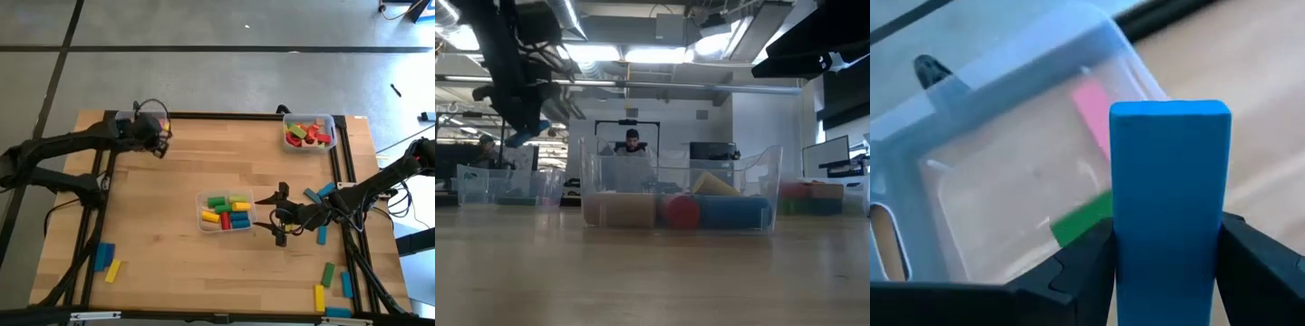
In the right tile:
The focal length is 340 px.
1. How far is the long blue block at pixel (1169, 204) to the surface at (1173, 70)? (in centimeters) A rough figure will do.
22 cm.
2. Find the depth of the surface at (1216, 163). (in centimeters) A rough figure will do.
8 cm.
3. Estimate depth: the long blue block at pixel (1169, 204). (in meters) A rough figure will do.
0.08 m.
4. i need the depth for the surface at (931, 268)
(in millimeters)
269 mm.
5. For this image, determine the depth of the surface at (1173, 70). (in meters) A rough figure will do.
0.28 m.
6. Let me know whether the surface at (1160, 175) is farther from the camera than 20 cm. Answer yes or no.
No.
